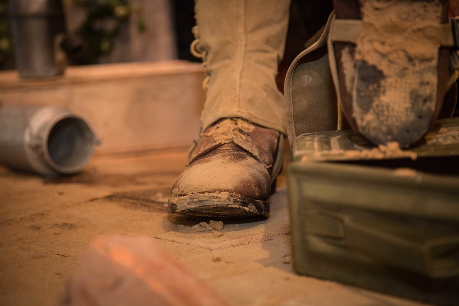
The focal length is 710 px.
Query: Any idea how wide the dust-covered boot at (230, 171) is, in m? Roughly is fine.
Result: 0.11 m.
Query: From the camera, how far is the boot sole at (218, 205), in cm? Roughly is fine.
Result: 73 cm.
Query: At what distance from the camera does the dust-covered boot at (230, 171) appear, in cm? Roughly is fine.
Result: 76 cm.
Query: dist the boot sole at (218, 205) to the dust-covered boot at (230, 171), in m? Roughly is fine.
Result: 0.05 m.
